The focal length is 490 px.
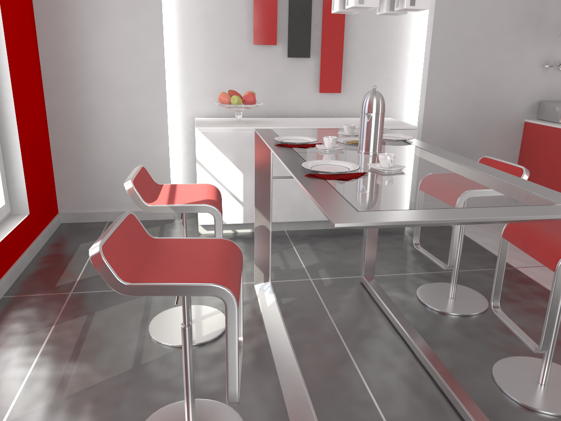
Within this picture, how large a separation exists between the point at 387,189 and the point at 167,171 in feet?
9.88

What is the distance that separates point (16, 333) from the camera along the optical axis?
2529 millimetres

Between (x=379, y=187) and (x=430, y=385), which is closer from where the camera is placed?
(x=379, y=187)

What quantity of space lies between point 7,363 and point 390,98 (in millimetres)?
3715

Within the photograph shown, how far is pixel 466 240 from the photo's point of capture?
13.0 ft

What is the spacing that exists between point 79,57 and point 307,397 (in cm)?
319

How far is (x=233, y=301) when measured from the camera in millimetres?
1469

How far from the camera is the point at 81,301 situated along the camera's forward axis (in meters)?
2.87

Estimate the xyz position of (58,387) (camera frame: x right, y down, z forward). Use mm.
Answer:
(-966, 773, 2118)

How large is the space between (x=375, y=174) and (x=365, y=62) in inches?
118

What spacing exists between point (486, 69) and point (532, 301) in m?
2.37

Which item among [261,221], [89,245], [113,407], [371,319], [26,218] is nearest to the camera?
[113,407]

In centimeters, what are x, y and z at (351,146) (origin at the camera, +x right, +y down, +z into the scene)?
(34, -30, 228)

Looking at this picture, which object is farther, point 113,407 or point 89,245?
point 89,245

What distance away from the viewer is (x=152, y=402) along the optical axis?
2040 millimetres

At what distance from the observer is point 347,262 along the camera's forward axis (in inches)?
138

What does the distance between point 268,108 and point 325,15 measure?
3.07ft

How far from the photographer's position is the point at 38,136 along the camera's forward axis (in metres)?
3.70

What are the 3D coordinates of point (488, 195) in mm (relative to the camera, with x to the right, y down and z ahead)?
(636, -46, 1487)

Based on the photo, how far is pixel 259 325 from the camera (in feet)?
8.69

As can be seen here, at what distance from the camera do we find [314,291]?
3.05 meters

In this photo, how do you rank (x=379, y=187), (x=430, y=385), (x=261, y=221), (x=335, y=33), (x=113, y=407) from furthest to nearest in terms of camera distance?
(x=335, y=33) > (x=261, y=221) > (x=430, y=385) > (x=113, y=407) > (x=379, y=187)

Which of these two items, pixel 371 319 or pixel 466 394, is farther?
pixel 371 319
